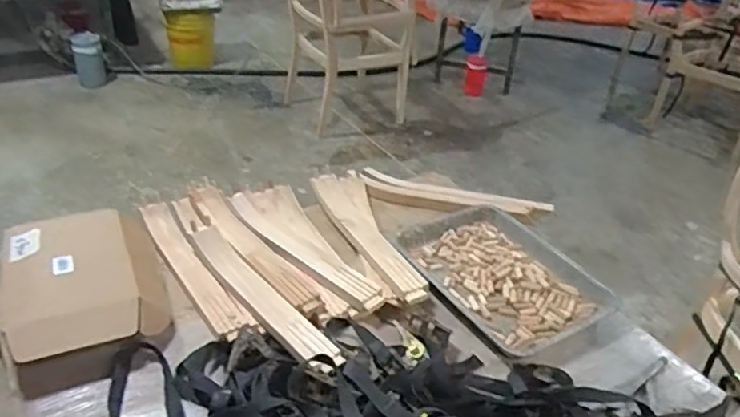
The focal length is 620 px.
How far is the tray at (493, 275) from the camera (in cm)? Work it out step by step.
Endpoints: (430, 221), (592, 349)
True span: about 41.4 cm
Span in pixels = sqrt((592 - 430)^2 + (349 - 221)^2) = 206 px
Distance = focal length * true span / span in pixels = 620 * 41.4 / 206 = 124.6 cm
